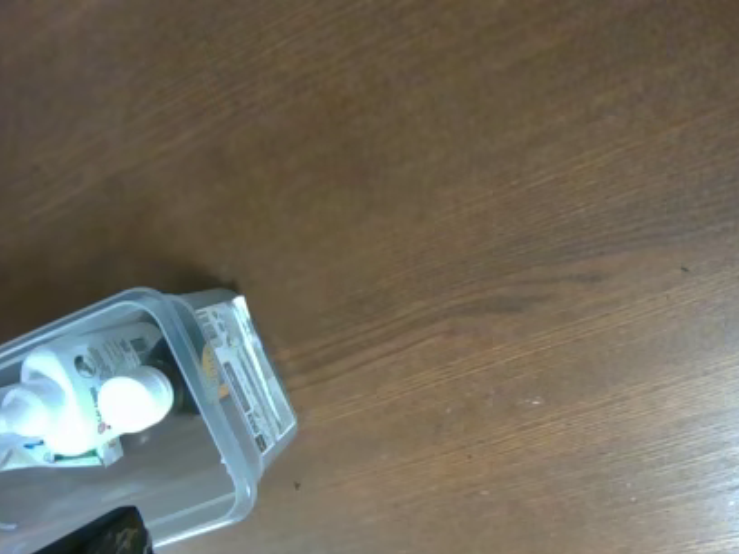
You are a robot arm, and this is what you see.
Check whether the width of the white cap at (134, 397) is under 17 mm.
No.
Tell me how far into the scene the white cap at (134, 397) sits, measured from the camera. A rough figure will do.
Looks like 285 mm.
